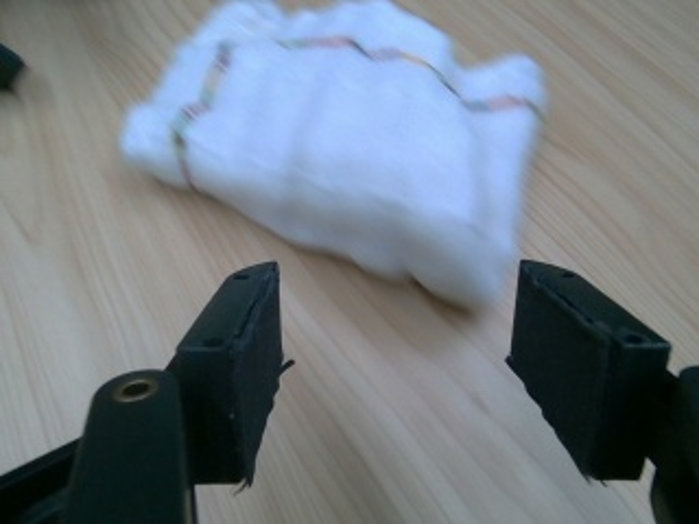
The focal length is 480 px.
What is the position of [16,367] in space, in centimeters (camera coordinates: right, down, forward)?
(-10.9, 3.5, 15.6)

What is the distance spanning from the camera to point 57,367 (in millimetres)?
158

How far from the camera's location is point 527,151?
21.0cm

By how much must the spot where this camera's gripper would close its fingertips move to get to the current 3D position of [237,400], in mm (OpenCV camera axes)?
(-27, 13, -45)

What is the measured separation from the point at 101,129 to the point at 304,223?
108 mm

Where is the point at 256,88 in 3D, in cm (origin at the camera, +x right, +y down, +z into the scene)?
(-3.8, -7.2, 19.7)

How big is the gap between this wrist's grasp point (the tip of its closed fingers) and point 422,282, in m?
0.07

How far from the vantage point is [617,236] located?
0.683ft

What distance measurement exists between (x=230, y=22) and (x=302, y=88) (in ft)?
0.25

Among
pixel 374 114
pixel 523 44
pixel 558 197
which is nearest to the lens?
pixel 374 114

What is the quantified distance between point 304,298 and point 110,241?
7.9 cm

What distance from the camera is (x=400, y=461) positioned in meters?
0.15

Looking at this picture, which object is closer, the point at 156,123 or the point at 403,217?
the point at 403,217

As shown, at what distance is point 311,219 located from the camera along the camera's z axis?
17.8 centimetres

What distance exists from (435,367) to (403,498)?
4.5 cm

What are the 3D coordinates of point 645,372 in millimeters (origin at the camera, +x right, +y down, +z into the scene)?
(43, 16, 68)

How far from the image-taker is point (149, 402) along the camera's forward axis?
6.1 cm

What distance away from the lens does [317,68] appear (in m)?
0.20

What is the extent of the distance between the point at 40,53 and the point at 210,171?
0.13 meters

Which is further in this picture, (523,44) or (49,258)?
(523,44)

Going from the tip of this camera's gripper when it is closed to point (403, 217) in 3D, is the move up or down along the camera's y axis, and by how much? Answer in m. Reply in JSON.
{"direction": "up", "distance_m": 0.022}

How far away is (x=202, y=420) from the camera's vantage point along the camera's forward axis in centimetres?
6.8

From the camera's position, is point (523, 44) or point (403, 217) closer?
point (403, 217)

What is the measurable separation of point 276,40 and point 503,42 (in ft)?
0.46

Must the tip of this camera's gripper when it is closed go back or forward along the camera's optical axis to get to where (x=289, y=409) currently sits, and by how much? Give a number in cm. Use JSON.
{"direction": "forward", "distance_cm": 4.5}

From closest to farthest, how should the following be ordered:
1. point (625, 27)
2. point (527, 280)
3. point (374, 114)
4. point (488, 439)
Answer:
1. point (527, 280)
2. point (488, 439)
3. point (374, 114)
4. point (625, 27)

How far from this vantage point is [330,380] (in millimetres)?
164
